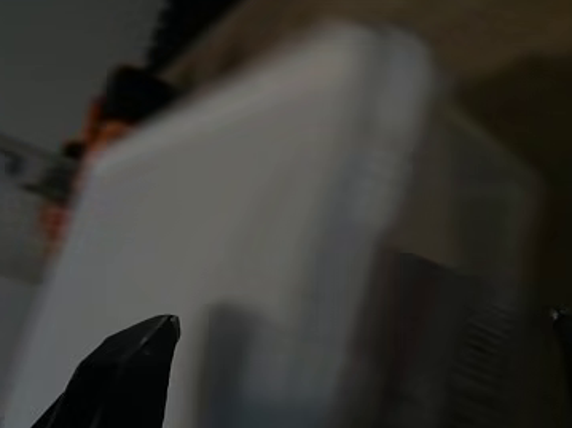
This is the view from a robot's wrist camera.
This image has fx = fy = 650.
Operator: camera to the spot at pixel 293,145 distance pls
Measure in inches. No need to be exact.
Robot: Around 5in.
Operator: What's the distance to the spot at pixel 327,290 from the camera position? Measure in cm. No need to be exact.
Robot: 11cm, roughly.
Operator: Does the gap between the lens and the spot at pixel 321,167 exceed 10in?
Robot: No
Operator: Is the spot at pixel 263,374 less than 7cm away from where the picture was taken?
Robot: No
